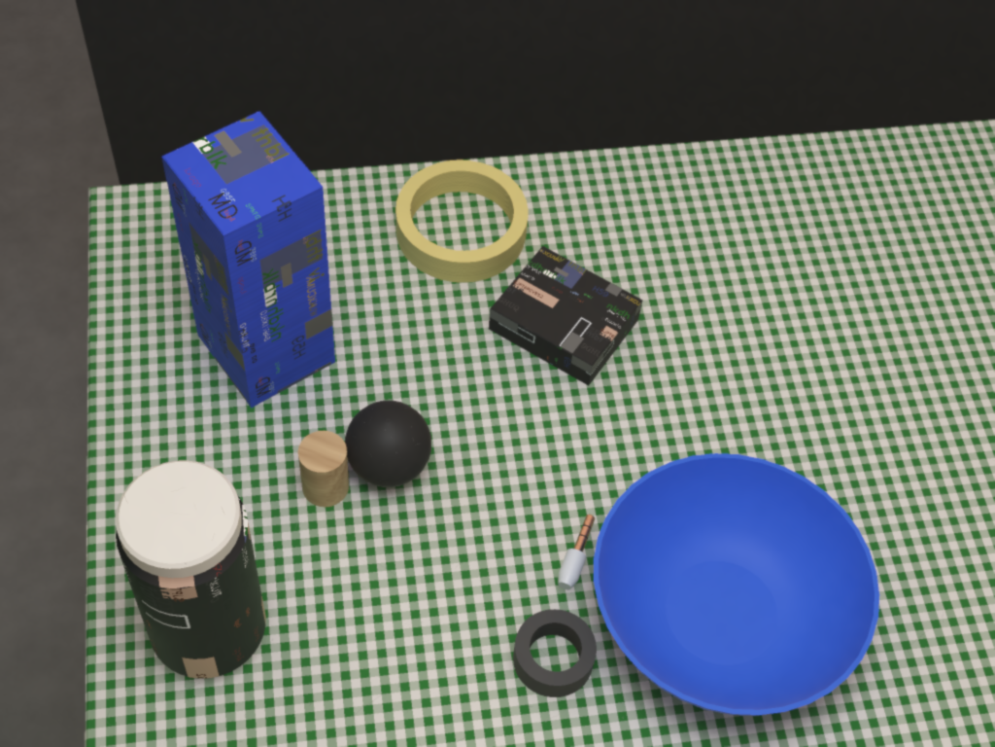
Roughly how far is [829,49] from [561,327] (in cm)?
51.7

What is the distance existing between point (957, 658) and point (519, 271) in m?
0.403

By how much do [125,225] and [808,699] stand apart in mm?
591

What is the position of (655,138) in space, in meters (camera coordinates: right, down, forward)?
(0.154, -0.229, 1.452)

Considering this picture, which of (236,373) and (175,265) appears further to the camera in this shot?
(175,265)

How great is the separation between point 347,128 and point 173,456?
19.20 inches

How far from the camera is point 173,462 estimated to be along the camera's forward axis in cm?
81.3

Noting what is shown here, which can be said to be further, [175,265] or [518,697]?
[175,265]

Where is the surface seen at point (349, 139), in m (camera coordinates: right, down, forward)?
(-0.139, -0.219, 1.390)

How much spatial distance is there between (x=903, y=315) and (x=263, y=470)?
0.474 m

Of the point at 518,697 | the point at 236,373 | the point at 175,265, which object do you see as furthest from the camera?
the point at 175,265

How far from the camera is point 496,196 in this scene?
111.8 cm

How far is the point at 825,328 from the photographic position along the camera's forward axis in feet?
3.524

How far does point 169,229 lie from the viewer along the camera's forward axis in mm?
1094

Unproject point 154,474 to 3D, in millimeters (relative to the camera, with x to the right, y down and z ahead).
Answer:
(-186, 55, 808)

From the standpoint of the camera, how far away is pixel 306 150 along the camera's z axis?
4.573 feet

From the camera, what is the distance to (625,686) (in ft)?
2.998

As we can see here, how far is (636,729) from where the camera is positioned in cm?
89.9

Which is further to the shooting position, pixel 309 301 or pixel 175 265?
pixel 175 265

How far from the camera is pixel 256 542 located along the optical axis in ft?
3.135

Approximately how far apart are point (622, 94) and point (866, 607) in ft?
2.116

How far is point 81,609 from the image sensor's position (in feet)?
6.121

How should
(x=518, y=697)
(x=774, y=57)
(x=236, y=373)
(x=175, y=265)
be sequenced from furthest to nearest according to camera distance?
(x=774, y=57)
(x=175, y=265)
(x=236, y=373)
(x=518, y=697)
